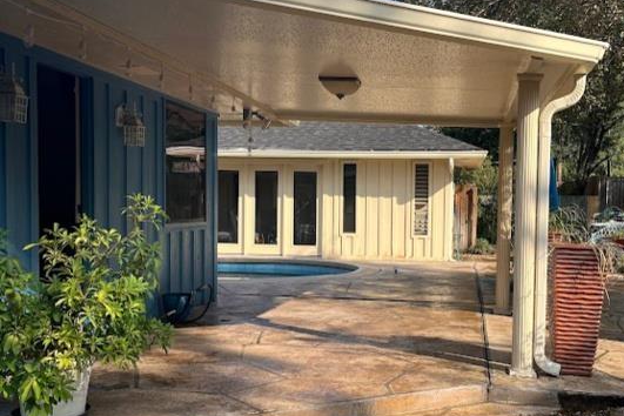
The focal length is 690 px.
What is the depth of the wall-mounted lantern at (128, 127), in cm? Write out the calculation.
Endpoints: (122, 103), (138, 147)
True size ≈ 41.6 cm
Size in the image = sqrt((138 - 122)^2 + (147 - 103)^2) = 47 px
Depth = focal length * true size / size in the image = 690 * 41.6 / 47 = 610.7 cm
